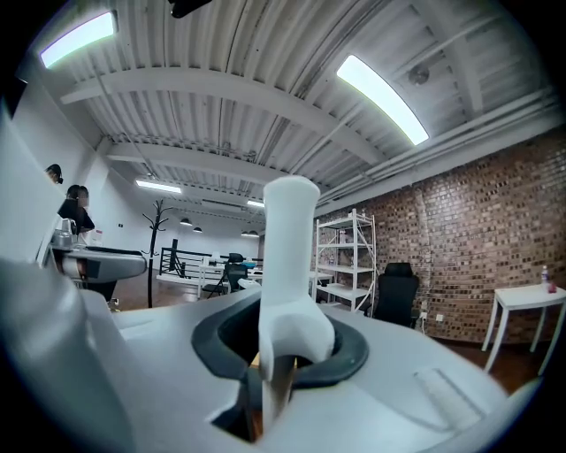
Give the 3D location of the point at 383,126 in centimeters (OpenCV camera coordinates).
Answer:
(137.1, -135.0, 134.4)

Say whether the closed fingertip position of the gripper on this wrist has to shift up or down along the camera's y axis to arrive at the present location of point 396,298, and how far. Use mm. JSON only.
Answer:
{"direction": "down", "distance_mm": 829}

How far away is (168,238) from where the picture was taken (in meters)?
4.317

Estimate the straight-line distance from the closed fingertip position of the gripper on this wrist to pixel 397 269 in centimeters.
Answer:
192.1

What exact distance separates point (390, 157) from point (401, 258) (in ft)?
5.766

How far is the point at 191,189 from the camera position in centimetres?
367.0

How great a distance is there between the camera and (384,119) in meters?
1.247

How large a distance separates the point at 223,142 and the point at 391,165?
275.0cm

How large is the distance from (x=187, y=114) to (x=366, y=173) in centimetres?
288.1

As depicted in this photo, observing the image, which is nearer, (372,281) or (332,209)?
(372,281)

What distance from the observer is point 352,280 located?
7.953ft

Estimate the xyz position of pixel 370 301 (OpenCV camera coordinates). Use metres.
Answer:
(1.524, 1.366, 1.911)

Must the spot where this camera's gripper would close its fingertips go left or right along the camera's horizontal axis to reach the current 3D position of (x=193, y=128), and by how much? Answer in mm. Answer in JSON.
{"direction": "left", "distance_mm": 1429}

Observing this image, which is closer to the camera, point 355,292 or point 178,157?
point 355,292

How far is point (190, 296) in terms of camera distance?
2.444m

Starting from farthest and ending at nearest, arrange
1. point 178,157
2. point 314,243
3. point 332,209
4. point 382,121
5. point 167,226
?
point 167,226
point 314,243
point 332,209
point 178,157
point 382,121

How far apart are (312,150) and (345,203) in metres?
1.799

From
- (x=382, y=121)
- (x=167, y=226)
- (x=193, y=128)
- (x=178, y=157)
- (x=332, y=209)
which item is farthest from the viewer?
(x=167, y=226)

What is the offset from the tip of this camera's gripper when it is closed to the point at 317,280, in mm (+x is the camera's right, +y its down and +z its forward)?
(685, 1113, 2489)

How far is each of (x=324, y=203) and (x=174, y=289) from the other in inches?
181.52

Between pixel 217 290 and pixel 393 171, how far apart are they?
12.189 feet

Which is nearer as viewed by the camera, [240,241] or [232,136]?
[232,136]

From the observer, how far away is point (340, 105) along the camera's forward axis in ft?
4.036

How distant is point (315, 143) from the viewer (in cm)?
193.4

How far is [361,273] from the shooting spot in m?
2.274

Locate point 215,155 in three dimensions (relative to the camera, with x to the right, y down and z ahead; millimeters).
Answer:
(-1322, -1313, 2236)

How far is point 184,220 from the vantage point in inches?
173.32
